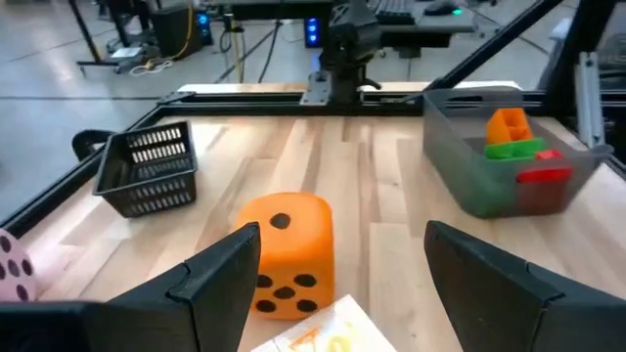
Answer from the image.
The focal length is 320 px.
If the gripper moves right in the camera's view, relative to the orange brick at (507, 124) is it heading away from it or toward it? toward it
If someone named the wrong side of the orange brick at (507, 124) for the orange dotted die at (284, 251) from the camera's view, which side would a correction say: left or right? left
